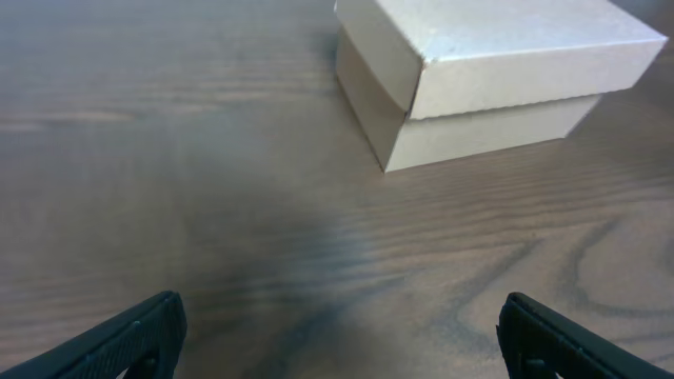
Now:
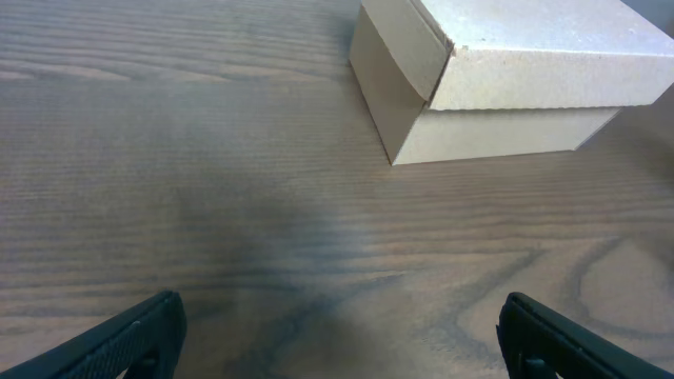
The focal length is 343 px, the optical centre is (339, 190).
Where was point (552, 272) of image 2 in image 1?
[548, 260]
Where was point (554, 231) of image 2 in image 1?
[548, 219]
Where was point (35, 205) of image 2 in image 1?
[58, 244]
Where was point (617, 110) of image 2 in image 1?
[598, 96]
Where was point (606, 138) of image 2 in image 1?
[596, 122]
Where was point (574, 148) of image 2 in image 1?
[564, 136]
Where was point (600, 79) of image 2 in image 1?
[574, 71]
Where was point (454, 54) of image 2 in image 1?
[425, 67]
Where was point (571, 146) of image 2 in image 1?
[560, 134]
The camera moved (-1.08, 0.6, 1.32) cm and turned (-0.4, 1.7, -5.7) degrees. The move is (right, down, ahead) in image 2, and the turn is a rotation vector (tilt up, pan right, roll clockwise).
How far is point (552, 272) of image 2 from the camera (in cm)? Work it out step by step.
Match in image 1: (548, 260)
Lens distortion: small
With the camera's turn undone = (548, 260) rotated by (0.4, -1.7, 5.7) degrees = (526, 276)
Shift in x = 526 - 552 = -26 px
Pixels from centre = 526 - 339 = 187 px
Depth = (focal length * move right - pixels from centre * move ahead) / shift = (343 * (-1.08) - 187 * 1.32) / (-26) = (-370.44 - 246.84) / (-26) = -617.28 / (-26) = 23.7 cm
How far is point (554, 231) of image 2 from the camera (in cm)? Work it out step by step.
Match in image 1: (548, 219)
Lens distortion: small
With the camera's turn undone = (548, 219) rotated by (0.4, -1.7, 5.7) degrees = (530, 236)
Shift in x = 530 - 554 = -24 px
Pixels from centre = 530 - 339 = 191 px
Depth = (focal length * move right - pixels from centre * move ahead) / shift = (343 * (-1.08) - 191 * 1.32) / (-24) = (-370.44 - 252.12) / (-24) = -622.56 / (-24) = 25.9 cm
